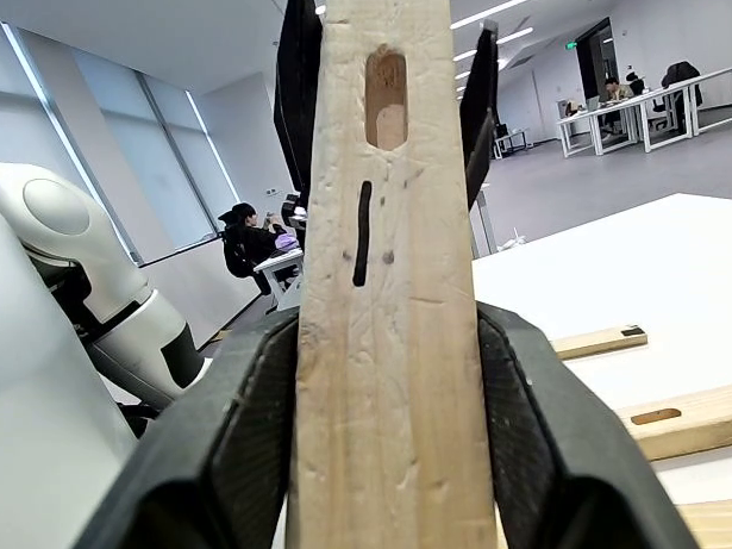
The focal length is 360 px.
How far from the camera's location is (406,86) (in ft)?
0.324

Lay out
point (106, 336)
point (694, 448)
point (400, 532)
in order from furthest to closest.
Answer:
point (106, 336)
point (694, 448)
point (400, 532)

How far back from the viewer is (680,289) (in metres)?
0.401

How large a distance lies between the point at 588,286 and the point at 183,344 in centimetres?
50.7

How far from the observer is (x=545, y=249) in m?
0.688

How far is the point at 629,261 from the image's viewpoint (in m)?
0.516

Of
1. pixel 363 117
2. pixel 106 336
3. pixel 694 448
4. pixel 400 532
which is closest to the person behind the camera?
pixel 400 532

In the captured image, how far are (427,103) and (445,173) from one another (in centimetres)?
2.1

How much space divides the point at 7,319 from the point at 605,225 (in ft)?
2.731

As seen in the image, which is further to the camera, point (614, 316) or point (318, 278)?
point (614, 316)

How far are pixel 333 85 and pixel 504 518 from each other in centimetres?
10.8

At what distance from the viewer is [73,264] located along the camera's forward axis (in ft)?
0.927

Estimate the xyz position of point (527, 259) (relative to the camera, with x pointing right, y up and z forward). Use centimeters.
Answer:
(30.9, 2.9, 68.3)

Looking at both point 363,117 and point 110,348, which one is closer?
point 363,117

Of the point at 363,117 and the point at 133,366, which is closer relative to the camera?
the point at 363,117

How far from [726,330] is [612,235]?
35.5 cm

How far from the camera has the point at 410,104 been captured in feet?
0.314

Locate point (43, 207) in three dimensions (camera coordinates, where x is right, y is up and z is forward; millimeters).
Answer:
(-234, 48, 272)

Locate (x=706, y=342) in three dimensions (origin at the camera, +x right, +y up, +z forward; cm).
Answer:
(30.7, -6.1, 31.1)

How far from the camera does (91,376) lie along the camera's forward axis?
0.273 m

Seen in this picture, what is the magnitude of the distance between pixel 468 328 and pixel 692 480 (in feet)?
0.825

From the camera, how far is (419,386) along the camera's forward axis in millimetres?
73

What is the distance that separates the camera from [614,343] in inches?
13.69
